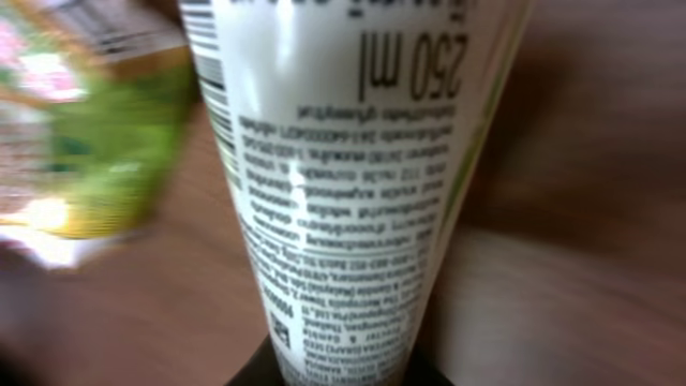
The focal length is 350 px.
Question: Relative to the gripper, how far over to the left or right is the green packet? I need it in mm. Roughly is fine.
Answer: 72 left

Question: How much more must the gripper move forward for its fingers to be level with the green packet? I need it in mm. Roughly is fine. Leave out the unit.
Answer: 36

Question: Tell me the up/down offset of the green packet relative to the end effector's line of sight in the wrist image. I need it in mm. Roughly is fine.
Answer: 62 up

